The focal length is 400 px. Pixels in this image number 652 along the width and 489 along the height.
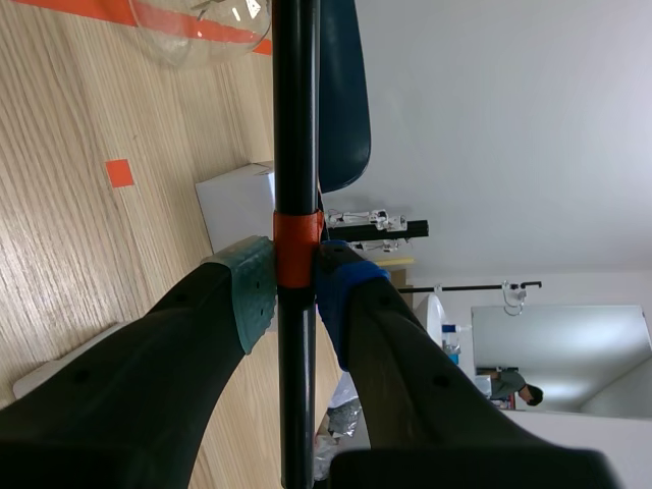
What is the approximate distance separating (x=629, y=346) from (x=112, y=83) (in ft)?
9.379

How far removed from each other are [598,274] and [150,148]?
9.128ft

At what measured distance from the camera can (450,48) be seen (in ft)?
4.267

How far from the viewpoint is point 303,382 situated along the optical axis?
0.123m

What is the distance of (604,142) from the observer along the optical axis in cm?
154.3

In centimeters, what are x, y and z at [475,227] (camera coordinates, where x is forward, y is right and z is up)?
(215.9, 77.4, 7.9)

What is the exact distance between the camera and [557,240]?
7.142ft

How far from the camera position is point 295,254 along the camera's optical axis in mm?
112

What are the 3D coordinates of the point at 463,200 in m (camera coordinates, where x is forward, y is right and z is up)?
(1.961, 0.643, 0.207)

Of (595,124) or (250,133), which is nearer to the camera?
(250,133)

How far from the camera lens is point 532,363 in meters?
2.447

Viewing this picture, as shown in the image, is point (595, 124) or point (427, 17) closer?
point (427, 17)

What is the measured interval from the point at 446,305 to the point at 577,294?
0.783m

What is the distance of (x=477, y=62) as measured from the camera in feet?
4.363

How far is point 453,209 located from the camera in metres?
2.039

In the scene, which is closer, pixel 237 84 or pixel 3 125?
pixel 3 125

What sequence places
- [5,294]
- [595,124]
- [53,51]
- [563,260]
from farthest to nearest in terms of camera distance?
[563,260]
[595,124]
[53,51]
[5,294]

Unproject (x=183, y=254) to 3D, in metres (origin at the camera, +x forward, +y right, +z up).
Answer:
(0.345, -0.128, -0.010)

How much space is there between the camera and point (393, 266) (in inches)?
103.89

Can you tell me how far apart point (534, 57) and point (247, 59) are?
1.187 m

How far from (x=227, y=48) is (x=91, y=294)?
0.212 metres

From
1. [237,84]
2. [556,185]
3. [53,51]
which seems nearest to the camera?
[53,51]

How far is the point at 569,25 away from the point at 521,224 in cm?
109.6
